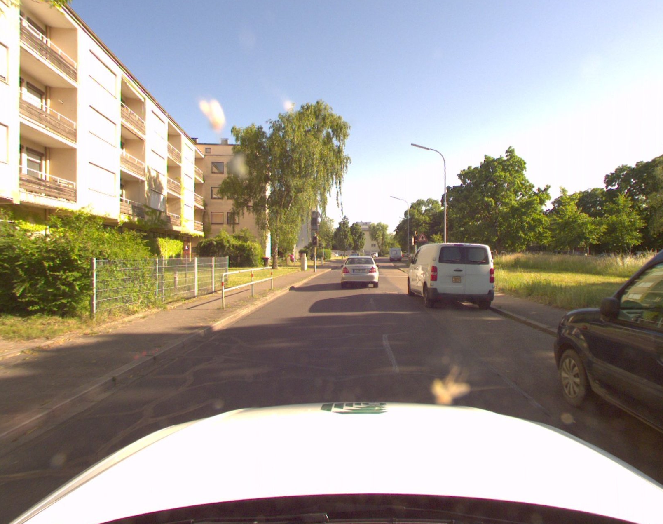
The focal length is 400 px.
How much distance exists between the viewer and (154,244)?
3303 cm

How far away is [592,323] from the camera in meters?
3.59

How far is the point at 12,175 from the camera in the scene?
1490 centimetres

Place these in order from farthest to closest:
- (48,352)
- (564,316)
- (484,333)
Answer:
1. (484,333)
2. (48,352)
3. (564,316)

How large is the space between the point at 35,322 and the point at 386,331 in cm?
649

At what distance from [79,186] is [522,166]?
43.6 meters

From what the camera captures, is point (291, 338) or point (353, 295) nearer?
point (291, 338)

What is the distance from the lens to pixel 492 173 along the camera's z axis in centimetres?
4439

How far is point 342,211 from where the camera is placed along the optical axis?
101 ft

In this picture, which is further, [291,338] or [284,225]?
[284,225]

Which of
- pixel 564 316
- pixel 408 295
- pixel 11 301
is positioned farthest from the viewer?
pixel 408 295

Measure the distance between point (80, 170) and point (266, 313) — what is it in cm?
1460

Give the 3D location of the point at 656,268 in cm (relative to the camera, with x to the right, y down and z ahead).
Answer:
(248, 5, 293)

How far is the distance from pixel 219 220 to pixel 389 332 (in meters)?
39.8

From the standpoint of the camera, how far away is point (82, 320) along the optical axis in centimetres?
802

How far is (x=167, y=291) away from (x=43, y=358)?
575 centimetres

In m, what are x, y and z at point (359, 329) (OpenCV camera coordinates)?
(0.59, 1.33, 8.06)

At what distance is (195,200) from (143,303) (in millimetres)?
32863

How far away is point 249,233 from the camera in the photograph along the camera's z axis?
1559 inches

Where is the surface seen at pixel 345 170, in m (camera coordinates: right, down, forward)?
(1.23, -7.41, 32.69)

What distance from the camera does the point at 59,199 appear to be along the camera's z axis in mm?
17834

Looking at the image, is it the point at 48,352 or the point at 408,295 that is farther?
the point at 408,295

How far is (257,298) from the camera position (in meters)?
13.4
